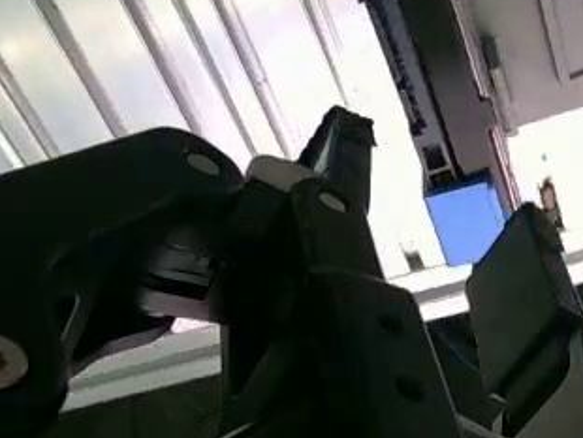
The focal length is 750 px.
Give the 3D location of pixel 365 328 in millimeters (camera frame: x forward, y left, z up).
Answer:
(83, -8, -12)

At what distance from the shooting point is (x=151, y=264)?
10.4 cm

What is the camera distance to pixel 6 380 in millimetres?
67

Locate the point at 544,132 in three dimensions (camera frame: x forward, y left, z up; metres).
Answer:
(0.365, -0.127, 0.044)

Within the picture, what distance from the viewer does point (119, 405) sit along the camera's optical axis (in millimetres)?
1674

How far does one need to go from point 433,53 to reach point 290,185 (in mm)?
93

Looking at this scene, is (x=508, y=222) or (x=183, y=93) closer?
(x=508, y=222)

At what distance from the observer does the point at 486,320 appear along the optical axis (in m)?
0.139

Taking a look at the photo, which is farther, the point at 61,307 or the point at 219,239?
the point at 219,239

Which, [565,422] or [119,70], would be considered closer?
[565,422]

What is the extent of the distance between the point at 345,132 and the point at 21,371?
0.270 ft

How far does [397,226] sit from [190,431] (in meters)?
1.385

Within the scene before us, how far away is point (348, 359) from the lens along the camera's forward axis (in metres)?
0.079

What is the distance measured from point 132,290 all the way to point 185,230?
0.035 feet

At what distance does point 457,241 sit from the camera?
218mm

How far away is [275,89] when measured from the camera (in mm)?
374

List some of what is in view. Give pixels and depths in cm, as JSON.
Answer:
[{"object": "disk", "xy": [418, 36], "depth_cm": 19.2}]

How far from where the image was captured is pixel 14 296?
2.97 inches
